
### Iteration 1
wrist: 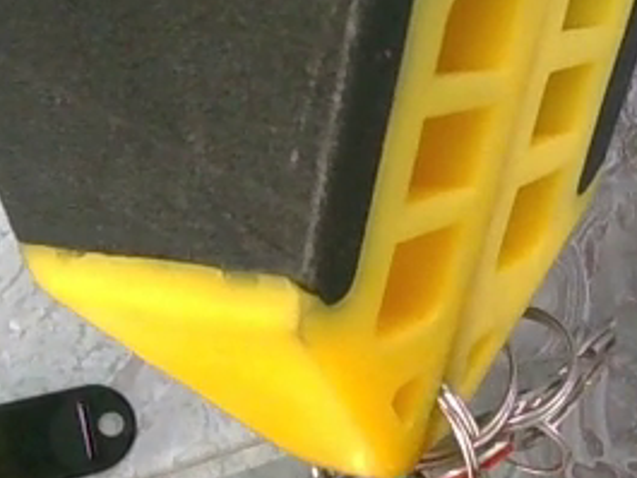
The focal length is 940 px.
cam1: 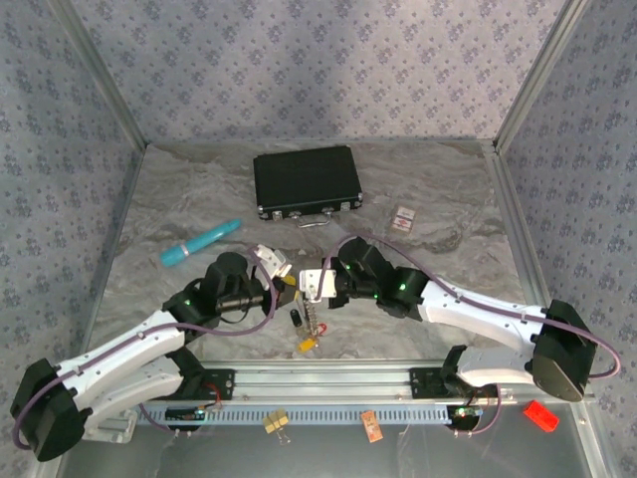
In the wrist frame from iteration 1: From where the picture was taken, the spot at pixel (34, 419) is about 24 cm away.

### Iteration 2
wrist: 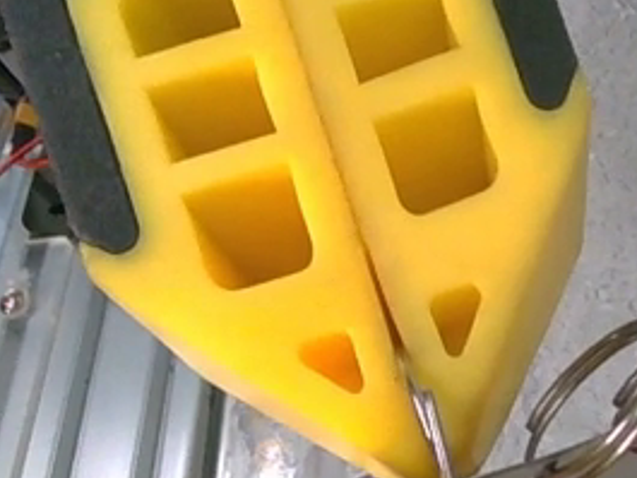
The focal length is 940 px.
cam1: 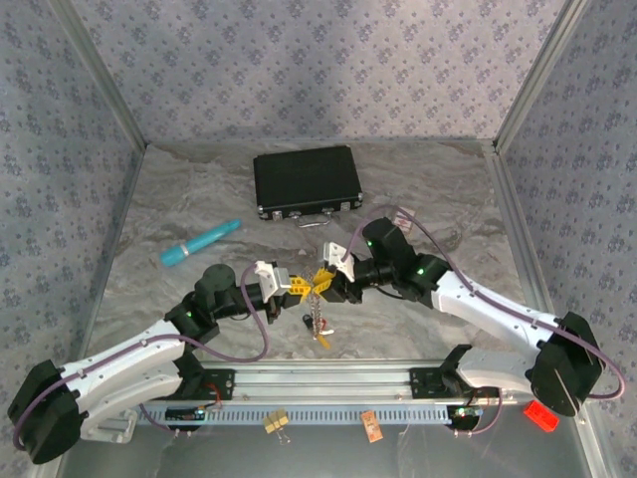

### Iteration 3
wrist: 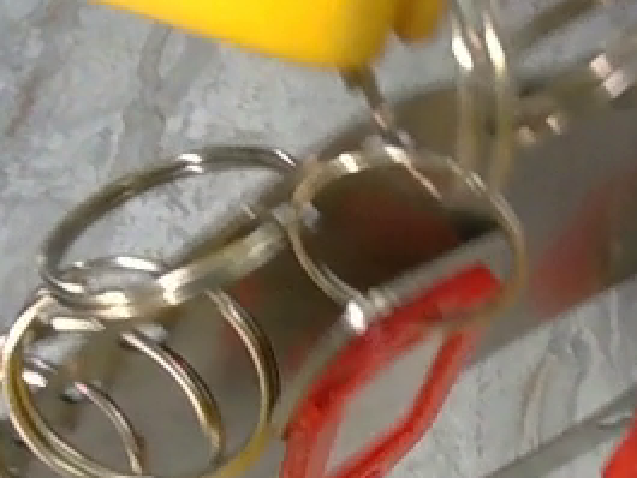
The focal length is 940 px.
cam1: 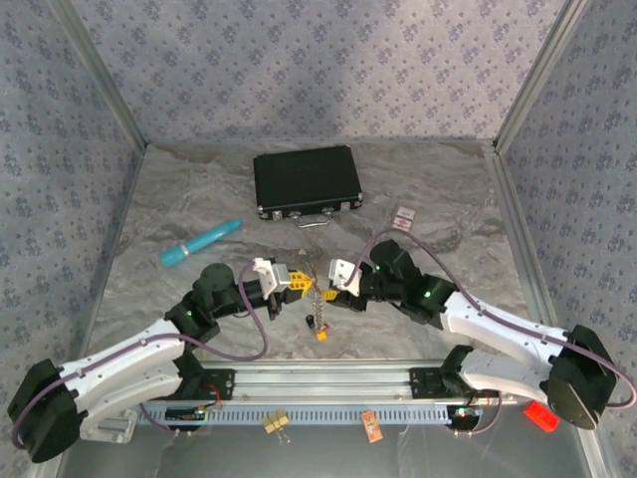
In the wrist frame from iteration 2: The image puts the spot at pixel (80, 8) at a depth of 9 cm.
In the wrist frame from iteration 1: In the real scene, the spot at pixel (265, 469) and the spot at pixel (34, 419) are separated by 6 cm, point to point.
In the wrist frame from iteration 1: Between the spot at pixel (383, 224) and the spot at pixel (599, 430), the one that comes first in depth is the spot at pixel (383, 224).
